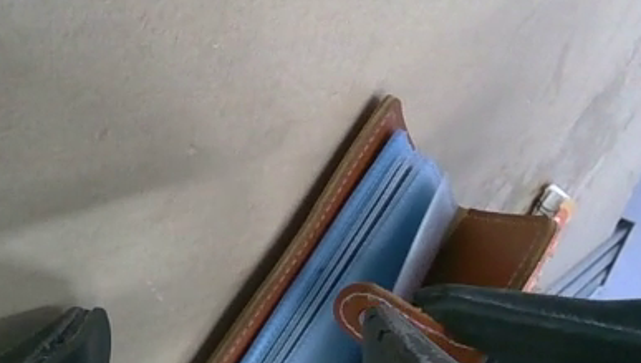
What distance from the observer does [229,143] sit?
16.5cm

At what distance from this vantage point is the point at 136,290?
0.529ft

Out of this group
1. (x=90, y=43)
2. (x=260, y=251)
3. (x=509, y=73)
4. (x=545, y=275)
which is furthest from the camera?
(x=545, y=275)

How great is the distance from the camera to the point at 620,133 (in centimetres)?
51.7

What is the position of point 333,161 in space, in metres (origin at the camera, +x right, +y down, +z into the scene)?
(0.003, -0.006, 0.209)

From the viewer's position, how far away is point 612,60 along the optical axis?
1.342 feet

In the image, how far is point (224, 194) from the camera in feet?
0.564

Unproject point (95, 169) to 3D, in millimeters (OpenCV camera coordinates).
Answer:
(-44, -2, 135)

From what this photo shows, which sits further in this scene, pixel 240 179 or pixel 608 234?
pixel 608 234

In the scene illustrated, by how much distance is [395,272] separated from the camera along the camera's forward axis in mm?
227

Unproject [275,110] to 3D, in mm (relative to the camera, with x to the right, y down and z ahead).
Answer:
(-11, -17, 174)

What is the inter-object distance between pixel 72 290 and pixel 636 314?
0.426ft

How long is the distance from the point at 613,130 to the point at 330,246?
13.98 inches

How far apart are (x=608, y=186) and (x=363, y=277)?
42.8cm

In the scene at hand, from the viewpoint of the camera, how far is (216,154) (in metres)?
0.163

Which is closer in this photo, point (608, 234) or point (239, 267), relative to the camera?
point (239, 267)

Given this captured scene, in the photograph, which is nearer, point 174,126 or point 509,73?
point 174,126

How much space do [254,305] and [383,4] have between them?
0.289 feet

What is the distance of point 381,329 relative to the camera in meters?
0.127

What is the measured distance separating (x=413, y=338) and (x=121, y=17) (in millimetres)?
75

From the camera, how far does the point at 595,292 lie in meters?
0.754

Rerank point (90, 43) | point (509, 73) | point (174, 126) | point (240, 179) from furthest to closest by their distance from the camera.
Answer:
point (509, 73)
point (240, 179)
point (174, 126)
point (90, 43)
